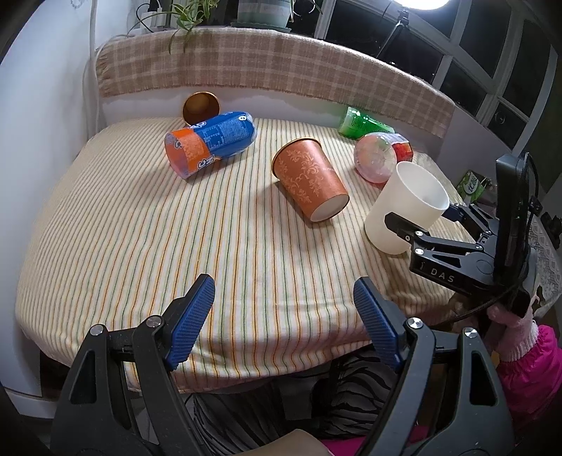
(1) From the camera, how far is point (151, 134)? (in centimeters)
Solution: I'd say 31.8 centimeters.
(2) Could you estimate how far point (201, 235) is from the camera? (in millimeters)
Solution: Somewhere near 211 millimeters.
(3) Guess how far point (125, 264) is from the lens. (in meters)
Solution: Maybe 0.169 meters.
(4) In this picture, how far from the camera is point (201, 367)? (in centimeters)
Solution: Maybe 13.6 centimeters.
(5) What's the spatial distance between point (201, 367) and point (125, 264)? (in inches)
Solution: Somewhere around 4.8 inches.
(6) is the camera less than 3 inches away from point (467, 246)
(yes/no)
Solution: no
